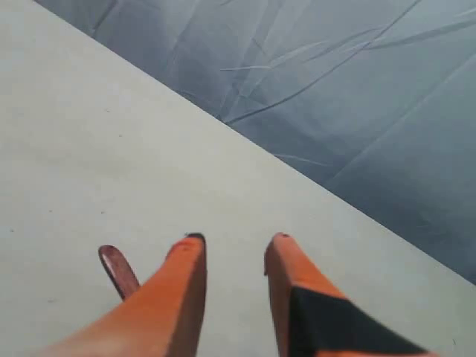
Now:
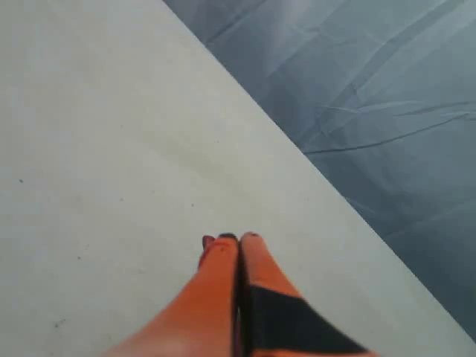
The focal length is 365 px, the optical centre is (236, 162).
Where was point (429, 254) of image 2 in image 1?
[369, 185]
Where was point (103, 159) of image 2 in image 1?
out of view
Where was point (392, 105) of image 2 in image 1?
[299, 52]
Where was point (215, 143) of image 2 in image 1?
[118, 137]
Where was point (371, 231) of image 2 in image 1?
[308, 180]
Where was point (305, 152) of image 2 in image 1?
[231, 119]
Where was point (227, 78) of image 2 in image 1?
[120, 63]
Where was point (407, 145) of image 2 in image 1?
[323, 88]
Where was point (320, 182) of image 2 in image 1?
[246, 146]
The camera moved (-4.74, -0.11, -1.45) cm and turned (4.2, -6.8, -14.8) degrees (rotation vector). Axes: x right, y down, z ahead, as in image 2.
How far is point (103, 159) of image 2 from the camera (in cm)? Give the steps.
Match in image 1: out of view, so can't triangulate
Estimated depth: about 29.7 cm
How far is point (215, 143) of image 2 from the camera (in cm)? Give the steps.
Match in image 1: (118, 137)
Lens distortion: small
Corrected for the turn = (118, 137) rotated by (-4.2, 6.8, 14.8) degrees = (171, 141)
Shift in x = 171 - 215 = -44 px
Pixels from centre = 171 - 236 = -65 px
Depth = (focal length * move right - pixels from centre * move ahead) / shift = (365 * (-4.74) - (-65) * (-1.45)) / (-44) = (-1730.1 - 94.25) / (-44) = -1824.35 / (-44) = 41.5 cm
